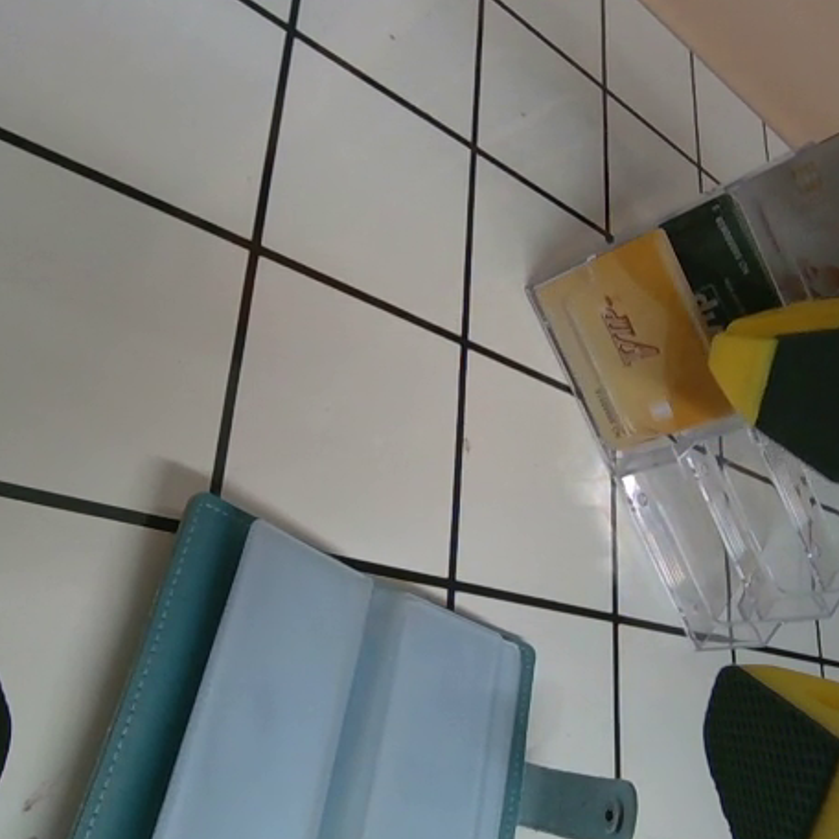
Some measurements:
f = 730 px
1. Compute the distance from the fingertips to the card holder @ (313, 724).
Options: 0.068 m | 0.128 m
0.128 m
